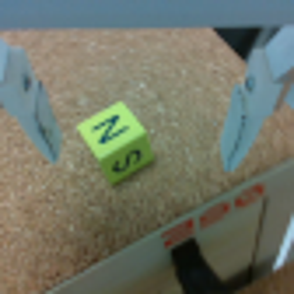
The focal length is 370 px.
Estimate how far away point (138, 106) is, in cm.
28.3
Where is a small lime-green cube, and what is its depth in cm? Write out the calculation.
Position in the image: (120, 145)
Edges: (102, 114), (134, 168)
Span in the image = sqrt((134 - 102)^2 + (168 - 114)^2) = 63 px
Real span ≈ 4.1 cm
Depth = focal length * real span / span in the image = 370 * 4.1 / 63 = 24.1 cm
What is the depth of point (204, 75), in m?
0.29
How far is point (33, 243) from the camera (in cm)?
23.4
